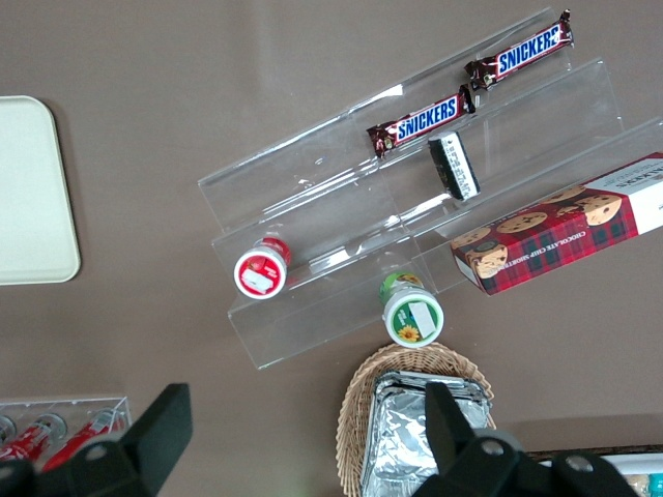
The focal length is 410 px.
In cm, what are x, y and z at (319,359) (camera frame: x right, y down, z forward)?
(-2.8, 17.5, 62.6)

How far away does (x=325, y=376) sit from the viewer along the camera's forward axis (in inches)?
24.94

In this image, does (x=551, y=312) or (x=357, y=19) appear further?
(x=551, y=312)

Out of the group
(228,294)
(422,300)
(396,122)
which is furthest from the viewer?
(228,294)

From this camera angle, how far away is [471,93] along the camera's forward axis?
1.531 feet

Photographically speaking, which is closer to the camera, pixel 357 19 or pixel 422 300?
pixel 422 300

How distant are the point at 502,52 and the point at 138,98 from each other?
17.96 inches

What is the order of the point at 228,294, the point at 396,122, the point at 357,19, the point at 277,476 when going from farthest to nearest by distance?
the point at 277,476
the point at 228,294
the point at 357,19
the point at 396,122

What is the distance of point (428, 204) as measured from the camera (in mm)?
575

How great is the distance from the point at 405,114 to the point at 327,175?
128mm

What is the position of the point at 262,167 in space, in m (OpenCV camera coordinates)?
(-0.102, -0.106, 0.557)

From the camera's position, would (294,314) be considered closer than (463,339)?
Yes

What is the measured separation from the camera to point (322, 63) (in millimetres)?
533

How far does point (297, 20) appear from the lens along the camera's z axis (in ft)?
1.717

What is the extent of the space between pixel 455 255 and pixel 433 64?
9.94 inches

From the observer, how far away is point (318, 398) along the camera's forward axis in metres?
0.642

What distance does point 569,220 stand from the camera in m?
0.357

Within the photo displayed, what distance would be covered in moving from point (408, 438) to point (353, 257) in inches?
10.40

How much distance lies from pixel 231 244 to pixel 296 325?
6.22 inches

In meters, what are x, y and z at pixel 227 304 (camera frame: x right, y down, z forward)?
(-0.163, 0.088, 0.607)

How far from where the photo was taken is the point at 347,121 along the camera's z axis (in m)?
0.544

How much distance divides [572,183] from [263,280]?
1.419 ft

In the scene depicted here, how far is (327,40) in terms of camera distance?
1.730 feet
